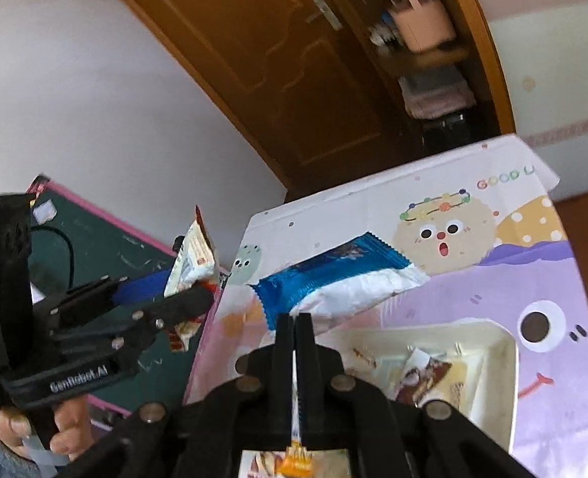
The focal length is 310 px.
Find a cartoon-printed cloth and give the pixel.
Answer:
[558, 277]

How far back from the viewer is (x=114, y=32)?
1.05m

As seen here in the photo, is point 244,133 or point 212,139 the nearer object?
point 212,139

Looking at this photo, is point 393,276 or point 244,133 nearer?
point 393,276

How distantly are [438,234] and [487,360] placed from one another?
0.719 ft

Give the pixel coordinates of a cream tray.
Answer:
(505, 378)

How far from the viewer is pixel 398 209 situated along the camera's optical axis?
0.53m

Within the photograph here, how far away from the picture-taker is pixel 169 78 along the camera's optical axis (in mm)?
1338

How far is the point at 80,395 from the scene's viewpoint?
106 millimetres

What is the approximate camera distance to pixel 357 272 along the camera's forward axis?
0.14 meters

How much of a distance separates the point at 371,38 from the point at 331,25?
0.23 meters

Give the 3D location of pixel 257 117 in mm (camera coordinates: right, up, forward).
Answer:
(-209, 694, 1665)

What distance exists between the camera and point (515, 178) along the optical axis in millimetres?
408

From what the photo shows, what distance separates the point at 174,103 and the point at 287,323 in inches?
60.46

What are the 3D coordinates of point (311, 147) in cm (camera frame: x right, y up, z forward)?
(10.1, 53.9, 176.6)

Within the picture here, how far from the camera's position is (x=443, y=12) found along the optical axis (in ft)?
2.22

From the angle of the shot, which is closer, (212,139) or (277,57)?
(277,57)

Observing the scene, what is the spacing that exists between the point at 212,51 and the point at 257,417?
5.593 ft

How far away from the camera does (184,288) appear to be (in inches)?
7.10
